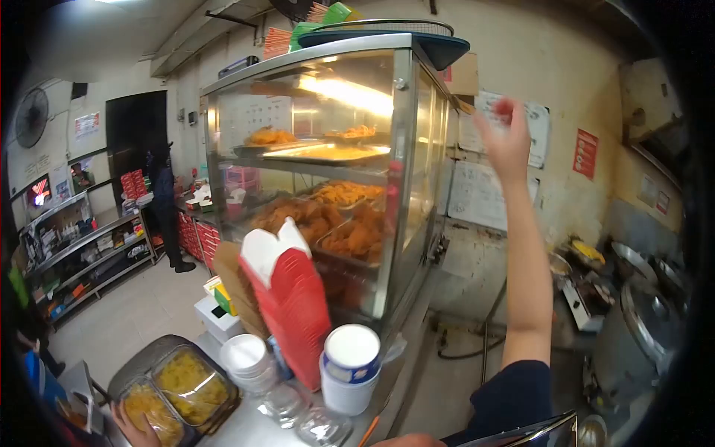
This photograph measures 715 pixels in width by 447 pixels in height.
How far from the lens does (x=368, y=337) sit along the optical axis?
415 mm

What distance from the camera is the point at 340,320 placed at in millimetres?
596

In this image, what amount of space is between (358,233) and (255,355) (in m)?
0.417

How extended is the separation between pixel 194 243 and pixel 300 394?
209.7 cm

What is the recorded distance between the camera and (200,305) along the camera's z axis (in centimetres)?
64.6

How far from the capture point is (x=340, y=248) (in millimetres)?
530

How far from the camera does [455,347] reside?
1410 mm

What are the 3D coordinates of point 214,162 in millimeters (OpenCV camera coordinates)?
(-407, -191, 590)

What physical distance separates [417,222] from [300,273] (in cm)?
38.7

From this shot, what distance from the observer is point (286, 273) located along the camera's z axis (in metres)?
0.335

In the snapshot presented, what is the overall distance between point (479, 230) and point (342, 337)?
131.3cm

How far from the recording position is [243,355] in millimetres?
501

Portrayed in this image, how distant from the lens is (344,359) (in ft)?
1.228

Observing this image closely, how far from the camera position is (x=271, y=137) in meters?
0.593

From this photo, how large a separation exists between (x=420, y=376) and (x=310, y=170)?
4.842 feet

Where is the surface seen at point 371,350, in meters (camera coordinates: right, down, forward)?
(0.044, 0.239, 0.394)

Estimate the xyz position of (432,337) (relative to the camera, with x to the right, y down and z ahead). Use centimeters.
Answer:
(63.0, 85.1, 151.8)
